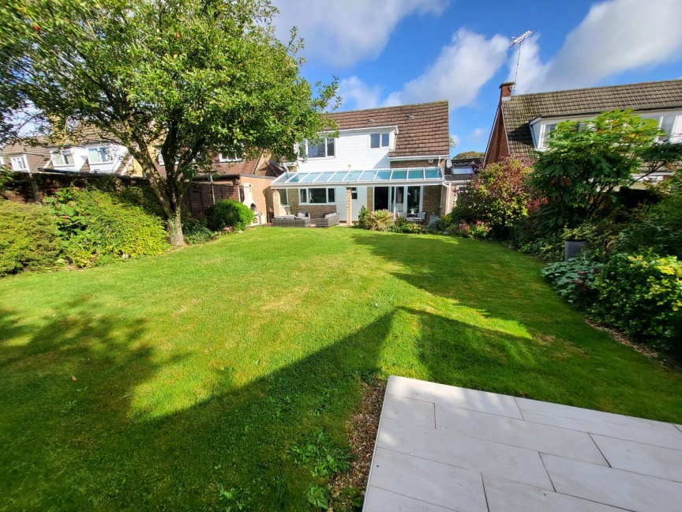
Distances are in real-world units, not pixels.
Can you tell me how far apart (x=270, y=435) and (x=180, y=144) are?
965 cm

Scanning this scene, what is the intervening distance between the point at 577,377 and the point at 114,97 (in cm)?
1131

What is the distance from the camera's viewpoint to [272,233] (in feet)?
41.5

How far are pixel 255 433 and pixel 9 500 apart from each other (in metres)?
1.63

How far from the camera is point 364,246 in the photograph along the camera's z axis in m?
9.71

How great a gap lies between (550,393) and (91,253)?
1053 cm

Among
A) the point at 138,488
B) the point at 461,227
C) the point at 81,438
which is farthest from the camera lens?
the point at 461,227

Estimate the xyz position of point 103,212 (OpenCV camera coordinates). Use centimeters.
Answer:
(-691, -125, 758)

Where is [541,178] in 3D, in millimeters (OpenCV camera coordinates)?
(5916, -2291, 7714)

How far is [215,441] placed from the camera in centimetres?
224

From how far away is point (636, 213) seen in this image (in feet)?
18.9

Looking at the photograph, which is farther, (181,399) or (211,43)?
(211,43)

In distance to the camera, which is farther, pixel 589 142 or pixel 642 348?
pixel 589 142

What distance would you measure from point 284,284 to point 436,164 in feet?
44.8

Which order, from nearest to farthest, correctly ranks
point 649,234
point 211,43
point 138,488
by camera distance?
point 138,488
point 649,234
point 211,43

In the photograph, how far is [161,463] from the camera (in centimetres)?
206

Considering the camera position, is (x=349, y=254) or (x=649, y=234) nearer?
(x=649, y=234)

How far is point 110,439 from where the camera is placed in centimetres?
228

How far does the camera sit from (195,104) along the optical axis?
634 cm

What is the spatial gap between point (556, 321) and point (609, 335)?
1.97 feet

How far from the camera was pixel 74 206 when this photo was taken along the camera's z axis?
717 centimetres

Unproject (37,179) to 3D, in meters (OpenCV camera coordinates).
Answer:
(-8.77, -2.20, 7.52)

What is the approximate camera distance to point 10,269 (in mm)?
6254
